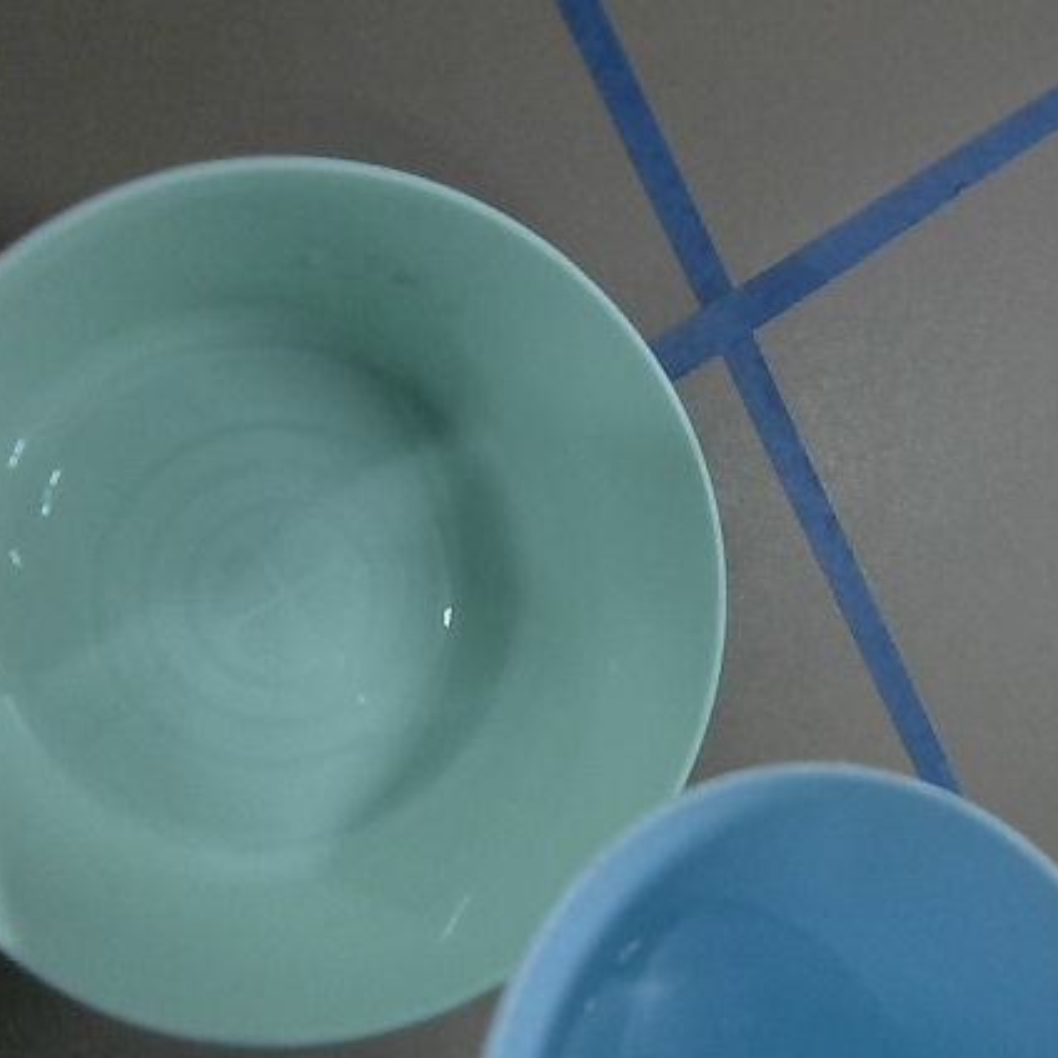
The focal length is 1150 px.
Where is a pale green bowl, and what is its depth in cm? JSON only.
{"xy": [318, 587], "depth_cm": 19.7}
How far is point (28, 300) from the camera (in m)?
0.14
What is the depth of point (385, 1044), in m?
0.21
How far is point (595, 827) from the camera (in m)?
0.19
